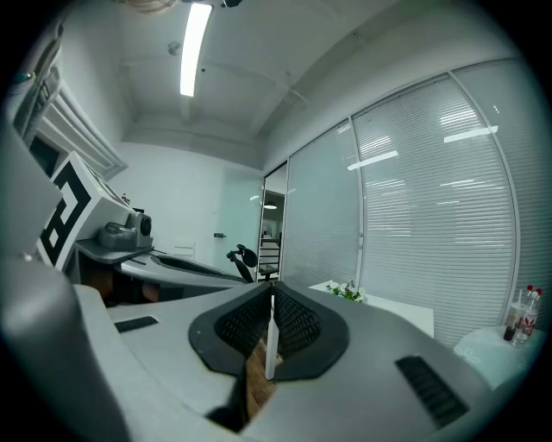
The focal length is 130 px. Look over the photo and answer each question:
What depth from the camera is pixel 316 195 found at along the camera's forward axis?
56.31 inches

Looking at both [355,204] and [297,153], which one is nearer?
[355,204]

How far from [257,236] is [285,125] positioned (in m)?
2.354

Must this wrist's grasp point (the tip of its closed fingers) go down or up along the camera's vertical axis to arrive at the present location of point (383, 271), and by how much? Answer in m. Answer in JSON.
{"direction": "down", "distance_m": 0.328}

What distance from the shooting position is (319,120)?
146.6 cm

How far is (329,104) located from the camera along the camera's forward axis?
1321 millimetres

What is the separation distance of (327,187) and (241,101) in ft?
7.885

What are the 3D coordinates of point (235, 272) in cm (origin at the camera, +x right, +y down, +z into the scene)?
(-79.8, 106.6, 243.7)

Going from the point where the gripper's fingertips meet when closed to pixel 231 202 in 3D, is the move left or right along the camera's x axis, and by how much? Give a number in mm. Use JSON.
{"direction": "left", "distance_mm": 875}

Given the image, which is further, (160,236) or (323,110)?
(160,236)

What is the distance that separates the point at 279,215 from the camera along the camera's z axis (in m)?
2.974

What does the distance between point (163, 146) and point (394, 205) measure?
3515mm

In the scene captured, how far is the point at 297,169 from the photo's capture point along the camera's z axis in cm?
179.5

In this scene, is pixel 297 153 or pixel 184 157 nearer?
pixel 297 153

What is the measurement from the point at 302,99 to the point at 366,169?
180.4 centimetres

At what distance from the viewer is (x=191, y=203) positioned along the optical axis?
2142mm

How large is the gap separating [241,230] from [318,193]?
1.721m

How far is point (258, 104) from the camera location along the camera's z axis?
2080mm

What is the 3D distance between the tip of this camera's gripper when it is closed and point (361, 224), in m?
1.086

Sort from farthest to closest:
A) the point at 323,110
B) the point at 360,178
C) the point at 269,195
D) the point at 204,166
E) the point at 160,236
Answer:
the point at 269,195
the point at 204,166
the point at 160,236
the point at 323,110
the point at 360,178

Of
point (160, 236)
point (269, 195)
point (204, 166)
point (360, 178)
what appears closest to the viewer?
point (360, 178)

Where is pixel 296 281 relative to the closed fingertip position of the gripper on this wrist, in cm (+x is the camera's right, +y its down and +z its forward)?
(26.0, 73.2, 141.9)

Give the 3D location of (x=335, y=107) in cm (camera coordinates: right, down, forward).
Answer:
(73.1, -137.9, 124.1)

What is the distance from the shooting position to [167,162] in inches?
76.37

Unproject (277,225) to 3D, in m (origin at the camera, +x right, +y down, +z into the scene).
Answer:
(0.030, 0.154, 2.934)

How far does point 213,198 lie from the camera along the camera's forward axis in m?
2.344

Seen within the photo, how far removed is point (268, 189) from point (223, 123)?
187.7cm
